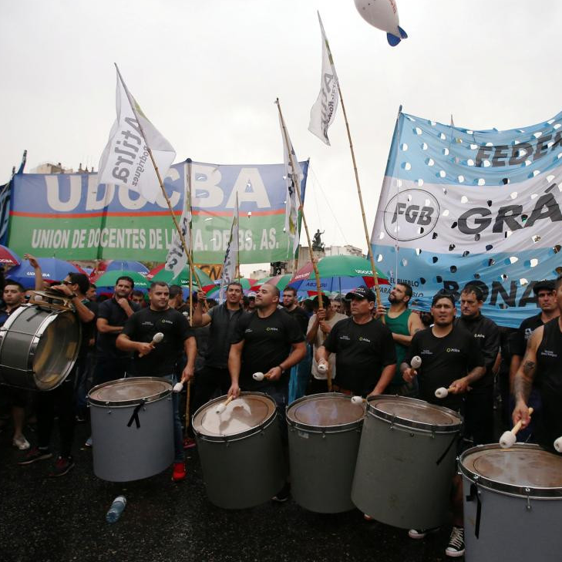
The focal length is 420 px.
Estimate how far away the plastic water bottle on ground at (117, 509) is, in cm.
373.2
